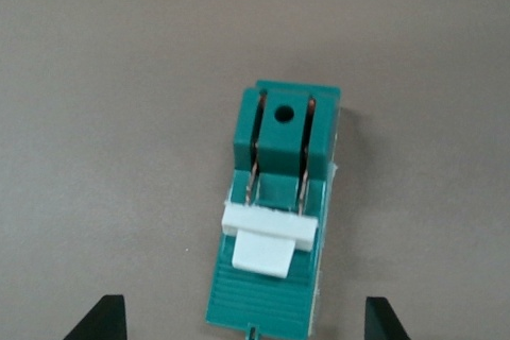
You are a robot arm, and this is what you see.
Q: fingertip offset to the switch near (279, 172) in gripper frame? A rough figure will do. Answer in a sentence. My fingers reach the switch near (279, 172) once I move 0.01 metres to the right, 0.06 metres up and 0.03 metres forward.
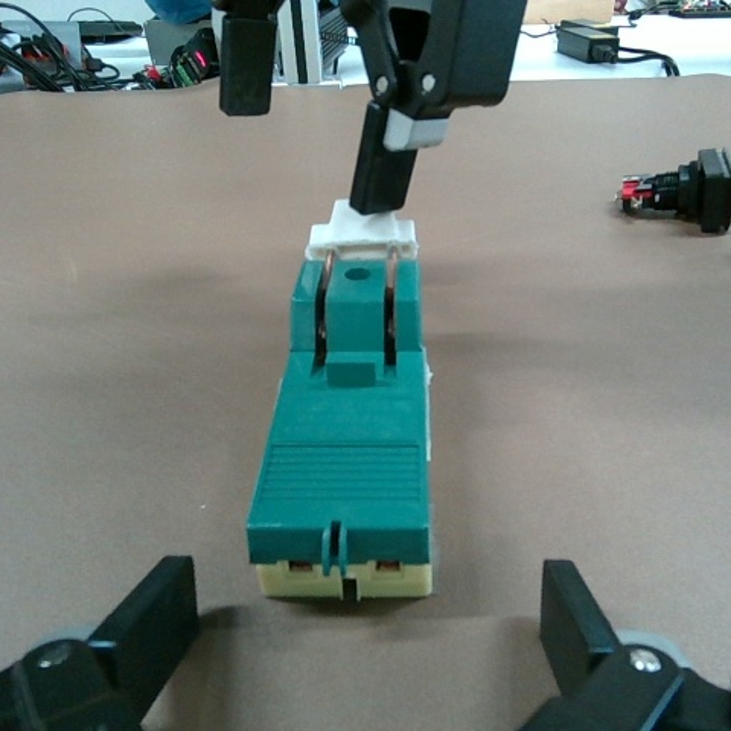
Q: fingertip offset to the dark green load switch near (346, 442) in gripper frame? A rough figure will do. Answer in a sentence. My fingers reach the dark green load switch near (346, 442) once I move 0.00 metres to the left, 0.04 metres up and 0.00 metres back.
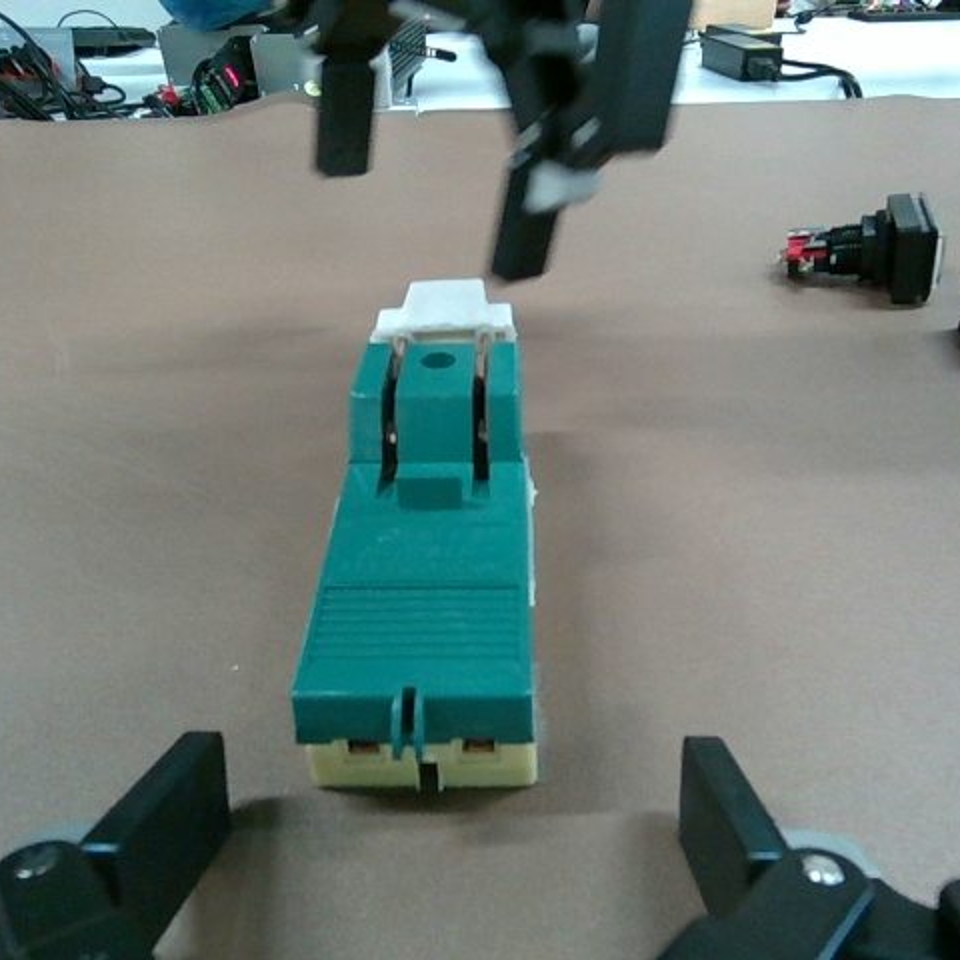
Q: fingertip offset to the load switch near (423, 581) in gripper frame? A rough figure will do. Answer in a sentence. My fingers reach the load switch near (423, 581) once I move 0.01 metres to the left, 0.04 metres up and 0.00 metres back.
